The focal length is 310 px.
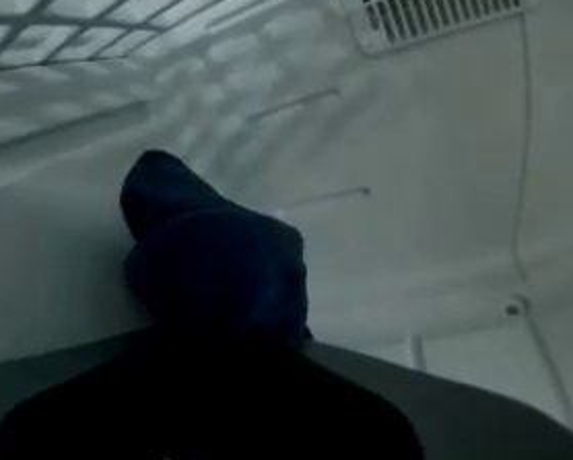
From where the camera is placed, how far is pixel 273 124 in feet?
0.57

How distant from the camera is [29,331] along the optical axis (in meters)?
0.08

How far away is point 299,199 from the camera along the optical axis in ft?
0.64

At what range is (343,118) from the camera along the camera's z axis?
16.8cm

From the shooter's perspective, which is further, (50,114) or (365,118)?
(365,118)

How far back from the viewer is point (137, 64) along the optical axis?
152 mm

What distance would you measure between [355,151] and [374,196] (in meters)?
0.03

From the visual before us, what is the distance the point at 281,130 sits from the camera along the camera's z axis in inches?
6.93

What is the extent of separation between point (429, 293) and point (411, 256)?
1.09 inches

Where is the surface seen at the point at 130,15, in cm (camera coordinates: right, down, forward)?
(-5.9, -8.4, 9.4)

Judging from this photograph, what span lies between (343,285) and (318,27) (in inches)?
6.37

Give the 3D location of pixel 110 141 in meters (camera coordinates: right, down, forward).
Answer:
(-0.083, -0.041, 0.128)

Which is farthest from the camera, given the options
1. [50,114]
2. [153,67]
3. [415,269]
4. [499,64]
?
[415,269]

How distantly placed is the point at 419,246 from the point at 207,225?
5.70 inches

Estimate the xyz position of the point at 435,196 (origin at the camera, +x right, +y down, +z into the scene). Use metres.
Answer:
(0.088, -0.017, 0.180)

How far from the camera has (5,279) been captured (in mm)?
74

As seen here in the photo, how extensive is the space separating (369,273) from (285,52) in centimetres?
14.7

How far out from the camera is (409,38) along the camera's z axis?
0.14m

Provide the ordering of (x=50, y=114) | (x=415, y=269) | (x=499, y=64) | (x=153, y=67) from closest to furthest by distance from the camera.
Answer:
1. (x=50, y=114)
2. (x=499, y=64)
3. (x=153, y=67)
4. (x=415, y=269)

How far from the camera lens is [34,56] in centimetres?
8.0

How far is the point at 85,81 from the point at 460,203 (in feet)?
0.70

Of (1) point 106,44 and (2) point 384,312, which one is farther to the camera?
(2) point 384,312

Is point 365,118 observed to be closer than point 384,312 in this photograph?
Yes
